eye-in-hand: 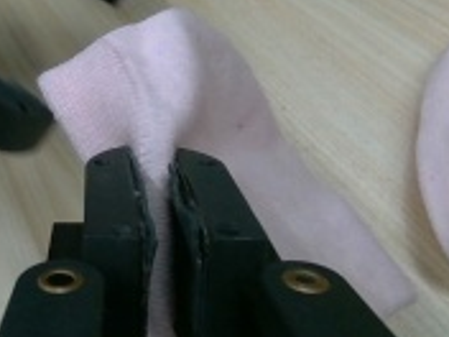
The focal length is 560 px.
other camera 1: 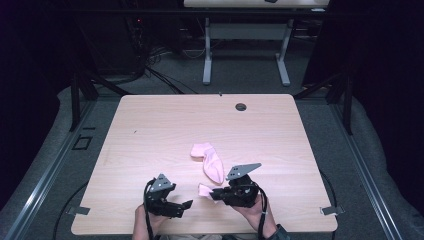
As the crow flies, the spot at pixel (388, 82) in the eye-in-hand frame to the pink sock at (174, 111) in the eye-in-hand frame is 13.8 cm.
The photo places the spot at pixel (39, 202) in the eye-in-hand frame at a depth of 20.2 cm.
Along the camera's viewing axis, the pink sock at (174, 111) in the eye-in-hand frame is 9.8 cm out.
